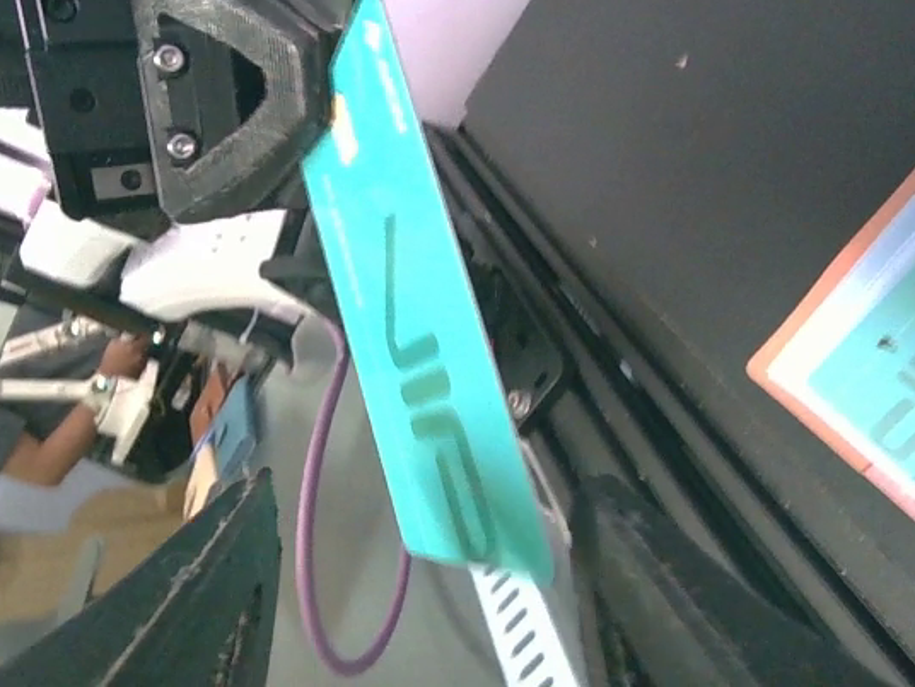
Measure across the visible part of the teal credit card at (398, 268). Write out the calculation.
Actual span ≈ 8.5 cm
Endpoints: (336, 51), (482, 562)
Apparent span = √((482 − 336)² + (562 − 51)²) = 531 px
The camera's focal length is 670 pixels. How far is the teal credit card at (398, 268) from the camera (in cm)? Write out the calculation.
Depth = focal length × actual span / apparent span = 670 × 8.5 / 531 = 10.7 cm
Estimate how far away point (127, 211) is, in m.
0.19
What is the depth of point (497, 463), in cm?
9.2
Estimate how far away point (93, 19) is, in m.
0.16
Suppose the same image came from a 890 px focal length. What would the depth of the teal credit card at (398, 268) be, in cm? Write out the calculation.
Depth = focal length × actual span / apparent span = 890 × 8.5 / 531 = 14.2 cm
